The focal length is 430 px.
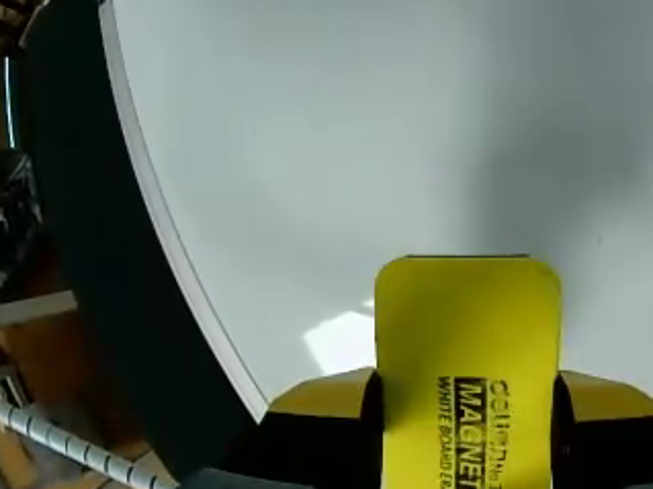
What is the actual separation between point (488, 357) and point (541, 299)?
19 mm

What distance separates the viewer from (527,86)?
0.672 feet

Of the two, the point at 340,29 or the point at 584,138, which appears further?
the point at 340,29

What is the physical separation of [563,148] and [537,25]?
0.074 meters

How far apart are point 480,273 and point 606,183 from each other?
0.157 meters

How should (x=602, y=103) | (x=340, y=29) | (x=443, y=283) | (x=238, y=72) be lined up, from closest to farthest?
(x=443, y=283) < (x=602, y=103) < (x=340, y=29) < (x=238, y=72)

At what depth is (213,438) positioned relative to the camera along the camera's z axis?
0.296 m

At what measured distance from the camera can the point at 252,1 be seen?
25.3 cm

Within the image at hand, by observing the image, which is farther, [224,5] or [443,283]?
[224,5]

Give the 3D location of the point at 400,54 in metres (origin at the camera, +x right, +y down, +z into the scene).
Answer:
(0.038, -0.107, 0.226)

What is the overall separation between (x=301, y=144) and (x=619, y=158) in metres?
0.182

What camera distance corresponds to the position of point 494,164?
0.215 metres

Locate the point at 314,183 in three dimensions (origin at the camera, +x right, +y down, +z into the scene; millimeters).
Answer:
(-7, -35, 248)

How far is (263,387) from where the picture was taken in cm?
27.3

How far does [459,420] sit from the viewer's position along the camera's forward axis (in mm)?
93

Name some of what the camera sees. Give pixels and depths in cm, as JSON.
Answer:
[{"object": "yellow eraser", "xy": [469, 404], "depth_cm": 9.3}, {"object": "board", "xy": [477, 58], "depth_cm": 21.2}]

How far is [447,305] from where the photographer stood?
9.7 cm

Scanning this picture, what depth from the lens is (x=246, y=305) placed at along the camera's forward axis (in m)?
0.270
